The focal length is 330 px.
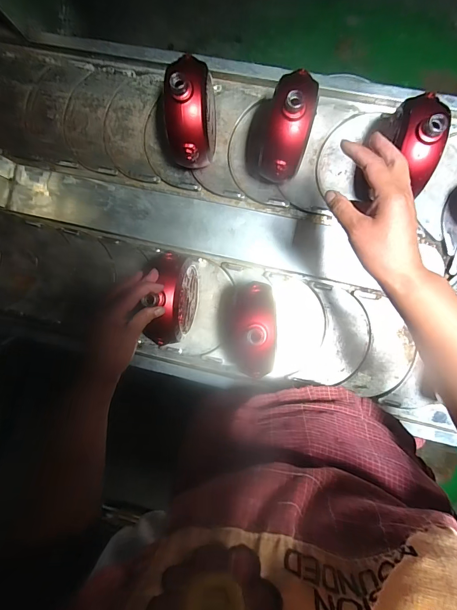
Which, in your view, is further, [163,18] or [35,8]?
[163,18]

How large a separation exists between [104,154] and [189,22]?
924 mm

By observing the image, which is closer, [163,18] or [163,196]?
[163,196]

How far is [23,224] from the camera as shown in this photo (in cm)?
60.0

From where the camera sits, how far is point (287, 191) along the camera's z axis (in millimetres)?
560

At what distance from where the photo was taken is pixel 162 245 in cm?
58.5

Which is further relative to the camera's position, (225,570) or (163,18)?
(163,18)

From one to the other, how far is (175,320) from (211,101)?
1.108 feet

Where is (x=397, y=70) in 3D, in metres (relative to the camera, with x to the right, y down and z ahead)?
(0.626, -0.866, 1.231)

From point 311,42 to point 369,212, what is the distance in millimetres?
1284

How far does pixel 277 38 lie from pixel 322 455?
4.763 feet

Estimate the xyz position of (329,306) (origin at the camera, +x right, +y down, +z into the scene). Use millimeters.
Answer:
(172, 3, 566)

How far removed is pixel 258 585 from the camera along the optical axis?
0.582ft

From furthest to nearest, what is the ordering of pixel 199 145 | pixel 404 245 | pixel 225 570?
pixel 199 145 → pixel 404 245 → pixel 225 570

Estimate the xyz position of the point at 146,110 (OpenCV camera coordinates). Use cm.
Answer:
(-14.2, -33.8, 57.9)

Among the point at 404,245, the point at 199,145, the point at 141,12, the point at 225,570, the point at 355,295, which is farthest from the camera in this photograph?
the point at 141,12

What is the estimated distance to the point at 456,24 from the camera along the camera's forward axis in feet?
3.65

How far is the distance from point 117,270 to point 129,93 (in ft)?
1.01

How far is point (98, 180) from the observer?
1.925ft

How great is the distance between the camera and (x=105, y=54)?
584mm

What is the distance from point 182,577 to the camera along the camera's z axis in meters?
0.18

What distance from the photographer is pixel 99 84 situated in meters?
0.58

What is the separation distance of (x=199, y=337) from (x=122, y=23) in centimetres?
115.0
